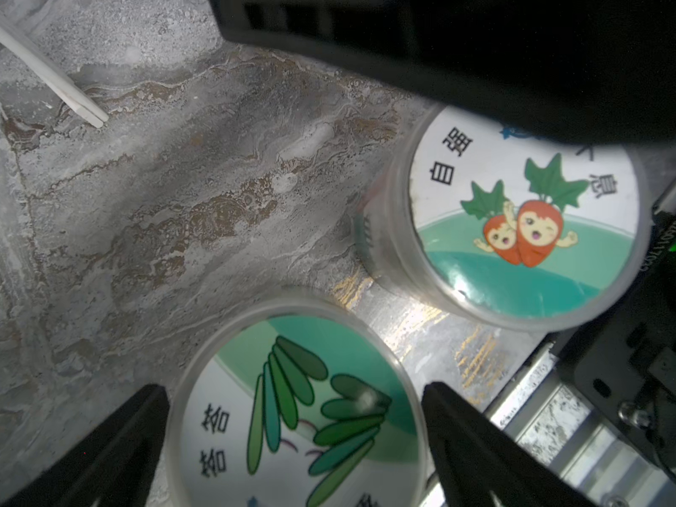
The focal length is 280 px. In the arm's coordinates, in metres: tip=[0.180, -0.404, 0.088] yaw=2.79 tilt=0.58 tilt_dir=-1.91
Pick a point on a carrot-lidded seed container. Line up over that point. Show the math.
Carrot-lidded seed container: at (298, 426)
Where the gripper would land: (296, 398)
Error right in the image ~ 0.001 m
Error up in the image ~ -0.002 m
Image right, in the arm's axes = (cos(yaw), sin(yaw)) = (cos(2.79), sin(2.79)) = (-0.939, 0.344)
Image up, in the arm's axes = (-sin(yaw), cos(yaw)) = (-0.344, -0.939)
Move = error right * image right + error up * image up = 0.001 * (-0.939, 0.344) + (-0.002) * (-0.344, -0.939) = (0.000, 0.002) m
New position = tip + move = (0.180, -0.404) + (0.000, 0.002) = (0.180, -0.402) m
Distance to move = sqrt(0.000**2 + 0.002**2) = 0.002 m
Already lined up (within 0.02 m)? 0.002 < 0.02, so yes
